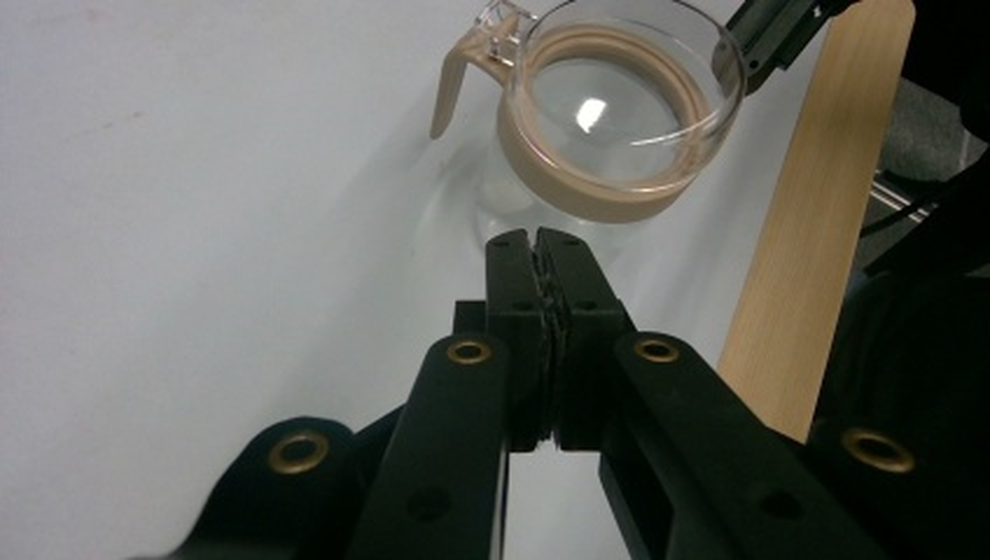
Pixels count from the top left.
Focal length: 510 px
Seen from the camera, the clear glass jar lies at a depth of 8 inches.
